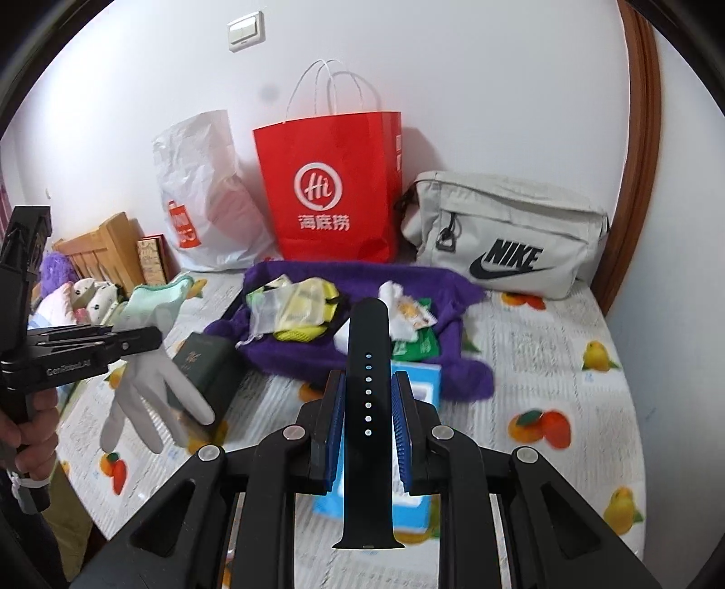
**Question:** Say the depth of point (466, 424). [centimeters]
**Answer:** 27.2 cm

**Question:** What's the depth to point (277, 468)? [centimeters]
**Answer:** 6.2 cm

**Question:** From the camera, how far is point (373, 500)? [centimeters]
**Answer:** 8.9 cm

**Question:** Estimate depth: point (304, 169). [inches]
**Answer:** 16.0 in

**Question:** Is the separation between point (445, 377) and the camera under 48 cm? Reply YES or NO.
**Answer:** YES

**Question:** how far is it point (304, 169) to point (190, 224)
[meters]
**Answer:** 0.239 m

